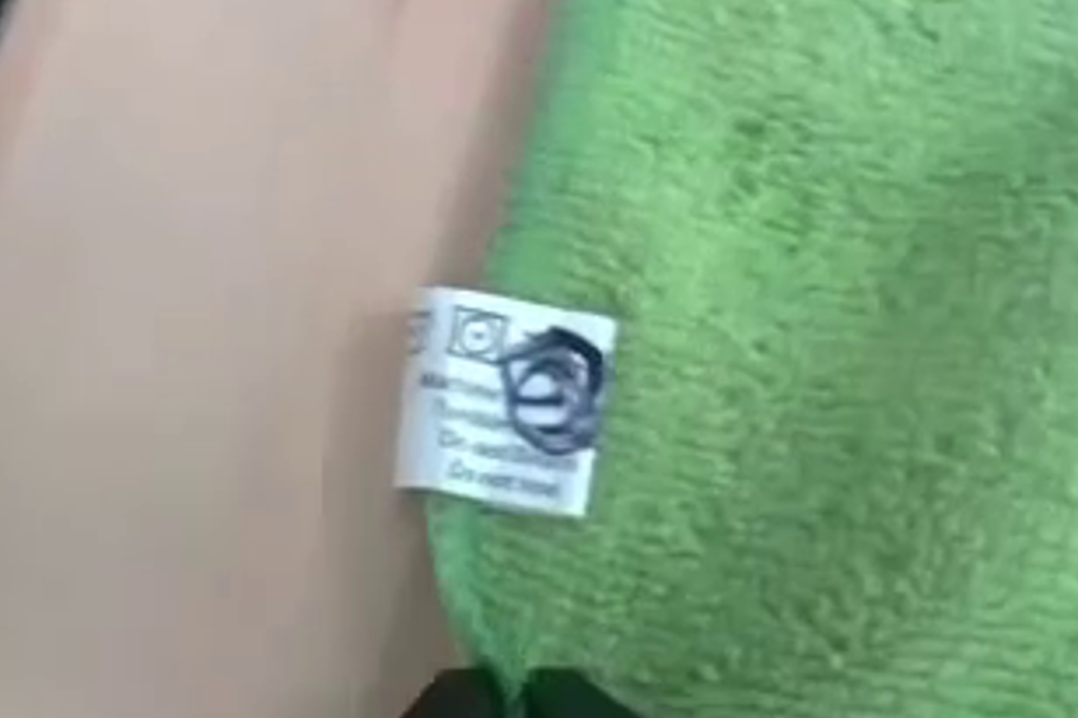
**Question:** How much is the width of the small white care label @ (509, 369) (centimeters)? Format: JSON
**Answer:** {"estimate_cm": 1.8}

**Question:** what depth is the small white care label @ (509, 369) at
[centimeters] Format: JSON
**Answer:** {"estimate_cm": 10.4}

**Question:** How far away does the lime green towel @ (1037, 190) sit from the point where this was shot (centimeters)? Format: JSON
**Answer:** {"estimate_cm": 10.3}

